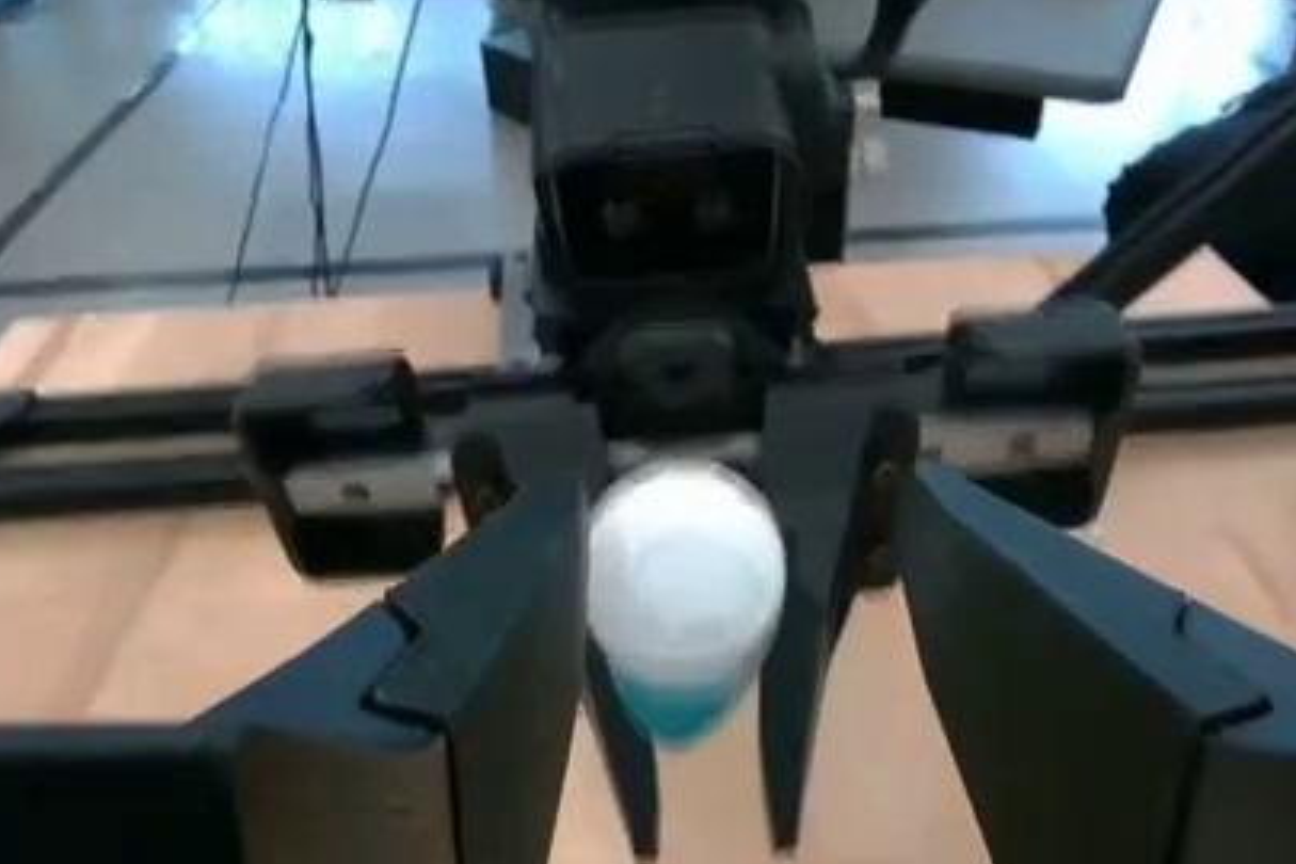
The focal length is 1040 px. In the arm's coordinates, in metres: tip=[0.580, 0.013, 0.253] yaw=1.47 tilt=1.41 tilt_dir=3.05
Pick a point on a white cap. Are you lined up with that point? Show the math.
White cap: pixel (683, 561)
Spot straight below the gripper: (739, 558)
Error right in the picture ~ -0.006 m
Error up in the picture ~ 0.000 m
Picture right, in the arm's axes = (cos(yaw), sin(yaw)) = (cos(1.47), sin(1.47)) = (0.101, 0.995)
Picture up, in the arm's axes = (-sin(yaw), cos(yaw)) = (-0.995, 0.101)
Move = error right * picture right + error up * picture up = -0.006 * (0.101, 0.995) + 0.000 * (-0.995, 0.101) = (-0.001, -0.006) m
Target = tip + move = (0.580, 0.013) + (-0.001, -0.006) = (0.579, 0.007) m
Length of the move = sqrt((-0.001)**2 + (-0.006)**2) = 0.006 m
Lined up (within 0.02 m)? 0.006 < 0.02, so yes
